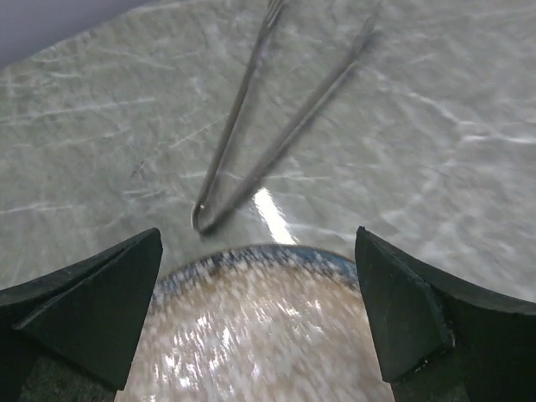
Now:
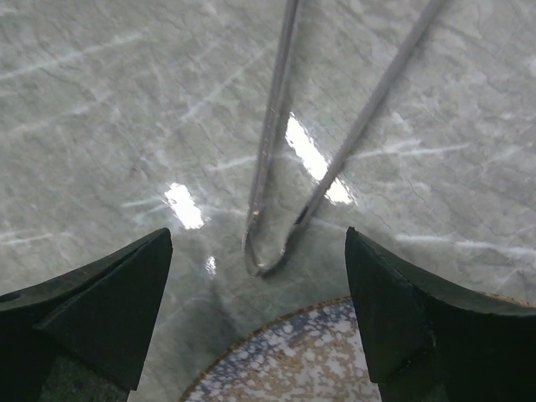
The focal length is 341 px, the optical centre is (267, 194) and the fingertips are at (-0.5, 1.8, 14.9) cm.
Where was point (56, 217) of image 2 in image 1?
[77, 196]
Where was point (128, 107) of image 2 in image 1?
[139, 137]
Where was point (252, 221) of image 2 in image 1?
[201, 207]
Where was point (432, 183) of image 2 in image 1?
[307, 196]
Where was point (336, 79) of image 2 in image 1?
[261, 135]
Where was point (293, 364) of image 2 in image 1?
[210, 288]
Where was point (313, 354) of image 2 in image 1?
[223, 282]
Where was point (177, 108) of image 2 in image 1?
[168, 140]
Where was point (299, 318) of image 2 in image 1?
[217, 256]
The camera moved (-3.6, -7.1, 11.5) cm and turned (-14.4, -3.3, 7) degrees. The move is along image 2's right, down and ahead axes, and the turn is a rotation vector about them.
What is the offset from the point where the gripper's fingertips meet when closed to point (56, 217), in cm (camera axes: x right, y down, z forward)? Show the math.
In image 1: (77, 196)
Lens distortion: small
Without the rotation = (77, 196) rotated by (14.4, 3.3, -7) degrees = (95, 132)
Shift in y = 132 - 217 = -85 px
Pixels from centre = 132 - 194 = -62 px
Depth = (focal length × move down - pixels from centre × move ahead) / shift = (341 × (-7.1) - (-62) × 11.5) / (-85) = (-2421.1 - (-713)) / (-85) = -1708.1 / (-85) = 20.1 cm
Right of the camera ≈ -12.6 cm
Down from the camera ≈ 1.4 cm
Offset = (right, down, depth) - fingertips = (-12.6, 1.4, 20.1) - (-0.5, 1.8, 14.9) = (-12.1, -0.4, 5.2) cm
Is that point where the fingertips would close? no
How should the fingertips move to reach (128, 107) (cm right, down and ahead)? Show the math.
In image 1: (139, 137)
Lens distortion: small
Without the rotation = (139, 137) rotated by (14.4, 3.3, -7) degrees = (141, 62)
Shift in y = 62 - 107 = -45 px
Pixels from centre = 62 - 194 = -132 px
Depth = (focal length × move down - pixels from centre × move ahead) / shift = (341 × (-7.1) - (-132) × 11.5) / (-45) = (-2421.1 - (-1518)) / (-45) = -903.1 / (-45) = 20.1 cm
Right of the camera ≈ -8.3 cm
Down from the camera ≈ -5.2 cm
Offset = (right, down, depth) - fingertips = (-8.3, -5.2, 20.1) - (-0.5, 1.8, 14.9) = (-7.8, -7.0, 5.2) cm
Is that point where the fingertips would close? no
